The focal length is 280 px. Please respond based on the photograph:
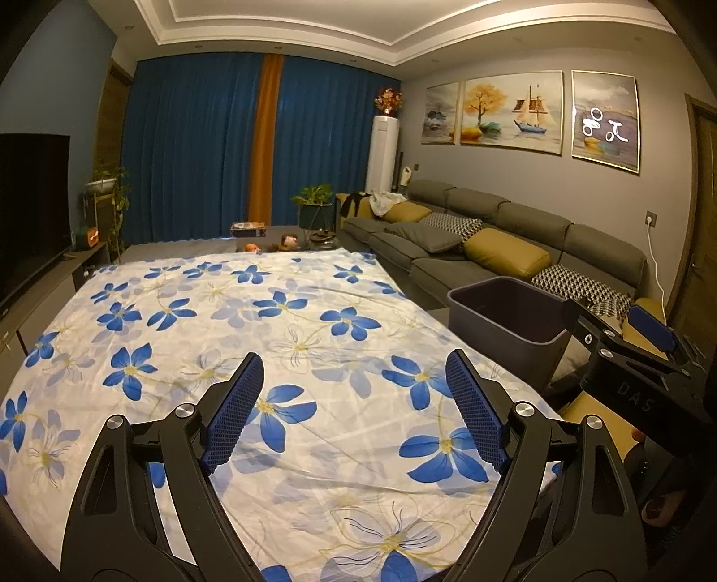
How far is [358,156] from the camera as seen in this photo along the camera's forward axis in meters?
3.354

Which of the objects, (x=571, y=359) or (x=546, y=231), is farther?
(x=546, y=231)

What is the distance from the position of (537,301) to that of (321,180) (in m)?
3.211

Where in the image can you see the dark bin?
[506,322]

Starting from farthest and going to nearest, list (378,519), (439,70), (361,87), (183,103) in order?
(361,87)
(439,70)
(183,103)
(378,519)

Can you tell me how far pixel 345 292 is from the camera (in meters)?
0.565

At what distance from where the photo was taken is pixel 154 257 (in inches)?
88.71

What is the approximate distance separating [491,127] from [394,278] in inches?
68.83

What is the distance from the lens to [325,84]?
278.1 cm

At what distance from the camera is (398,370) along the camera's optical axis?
35.7cm

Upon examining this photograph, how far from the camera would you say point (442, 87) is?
8.078 ft

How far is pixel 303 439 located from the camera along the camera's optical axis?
0.236 metres

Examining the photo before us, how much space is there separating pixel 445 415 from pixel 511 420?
246mm

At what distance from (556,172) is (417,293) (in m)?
1.493

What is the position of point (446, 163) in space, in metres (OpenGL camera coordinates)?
(0.994, 1.340, -2.682)

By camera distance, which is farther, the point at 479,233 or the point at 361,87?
the point at 361,87

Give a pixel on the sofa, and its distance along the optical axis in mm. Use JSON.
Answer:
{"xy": [515, 224], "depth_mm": 1802}

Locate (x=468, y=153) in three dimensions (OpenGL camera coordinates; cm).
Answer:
(114.1, 134.2, -237.8)

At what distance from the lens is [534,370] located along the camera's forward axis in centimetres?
34.2
